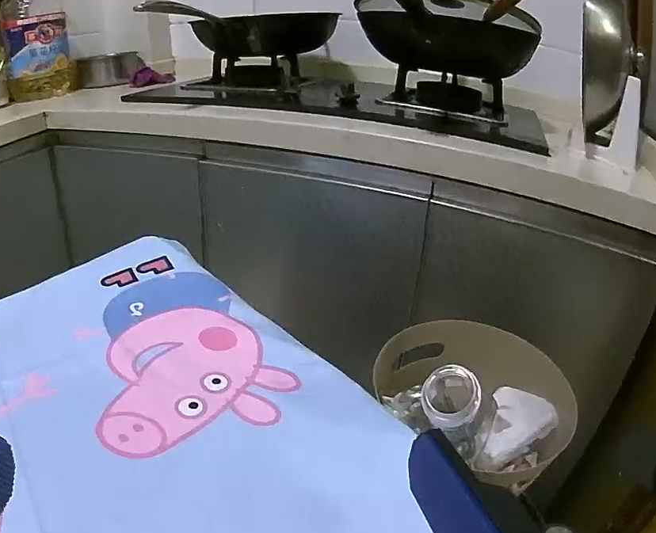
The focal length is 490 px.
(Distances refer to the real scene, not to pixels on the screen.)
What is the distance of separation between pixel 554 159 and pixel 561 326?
230 millimetres

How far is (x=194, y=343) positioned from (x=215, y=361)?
31 millimetres

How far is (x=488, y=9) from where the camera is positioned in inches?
23.02

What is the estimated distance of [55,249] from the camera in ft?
3.101

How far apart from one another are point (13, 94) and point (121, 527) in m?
1.113

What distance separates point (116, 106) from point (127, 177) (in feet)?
0.461

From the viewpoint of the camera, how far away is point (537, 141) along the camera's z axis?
65.4 centimetres

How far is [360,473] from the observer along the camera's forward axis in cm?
31.7

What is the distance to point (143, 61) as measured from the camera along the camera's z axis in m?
1.176

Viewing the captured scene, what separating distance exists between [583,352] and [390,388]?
346 mm

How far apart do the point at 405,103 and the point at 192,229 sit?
0.430 meters

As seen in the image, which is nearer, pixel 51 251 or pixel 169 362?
pixel 169 362

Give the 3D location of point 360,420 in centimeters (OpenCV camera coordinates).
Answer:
(2.8, 11.5, 35.7)

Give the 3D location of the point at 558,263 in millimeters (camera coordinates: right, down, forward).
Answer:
(319, -9, 615)

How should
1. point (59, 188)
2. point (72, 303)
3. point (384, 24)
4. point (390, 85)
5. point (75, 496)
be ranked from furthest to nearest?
point (390, 85) → point (59, 188) → point (384, 24) → point (72, 303) → point (75, 496)

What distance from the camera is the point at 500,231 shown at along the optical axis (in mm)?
633

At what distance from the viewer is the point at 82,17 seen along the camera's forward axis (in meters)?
1.104

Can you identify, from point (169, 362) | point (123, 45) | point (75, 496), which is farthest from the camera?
point (123, 45)

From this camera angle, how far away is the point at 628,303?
59.2cm

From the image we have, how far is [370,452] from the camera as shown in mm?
332

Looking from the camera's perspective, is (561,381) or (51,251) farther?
(51,251)

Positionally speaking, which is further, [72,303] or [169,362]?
[72,303]

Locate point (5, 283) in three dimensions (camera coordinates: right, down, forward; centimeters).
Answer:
(-64.5, 2.7, 83.0)
